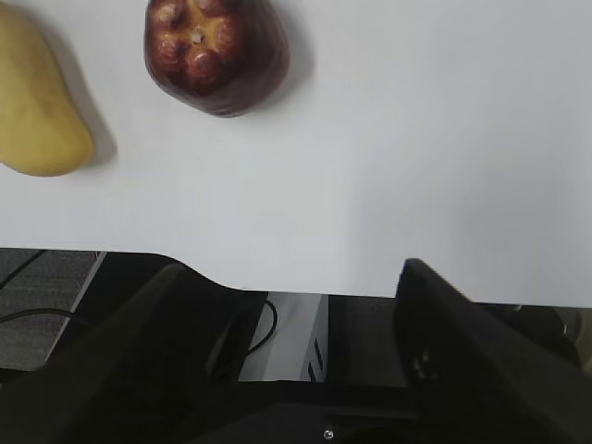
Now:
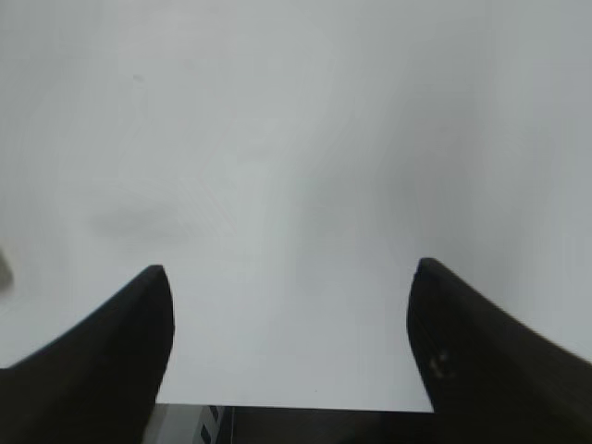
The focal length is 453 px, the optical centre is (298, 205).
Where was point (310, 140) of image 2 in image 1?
out of view
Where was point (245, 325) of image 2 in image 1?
[351, 207]
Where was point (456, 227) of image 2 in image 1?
out of view
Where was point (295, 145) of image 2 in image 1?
out of view
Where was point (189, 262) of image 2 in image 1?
[290, 137]
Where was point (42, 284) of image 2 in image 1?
[150, 169]
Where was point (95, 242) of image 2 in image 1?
[198, 121]
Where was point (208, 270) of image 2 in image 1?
[310, 145]
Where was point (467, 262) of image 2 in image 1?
out of view
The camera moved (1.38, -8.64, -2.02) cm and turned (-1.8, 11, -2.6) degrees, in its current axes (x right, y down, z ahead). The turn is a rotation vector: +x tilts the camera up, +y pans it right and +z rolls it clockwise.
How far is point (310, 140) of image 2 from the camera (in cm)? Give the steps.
In image 1: out of view, so can't triangulate
Estimated depth ~ 26.5 cm
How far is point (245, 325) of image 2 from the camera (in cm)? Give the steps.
In image 1: (351, 207)
Lens distortion: small
Without the rotation = (351, 207) rotated by (1.8, -11, 2.6) degrees = (264, 193)
Shift in y = 193 - 325 = -132 px
Pixels from centre = 193 - 205 = -12 px
Depth = (focal length * move down - pixels from centre * move ahead) / shift = (453 * (-8.64) - (-12) * (-2.02)) / (-132) = (-3913.92 - 24.24) / (-132) = -3938.16 / (-132) = 29.8 cm
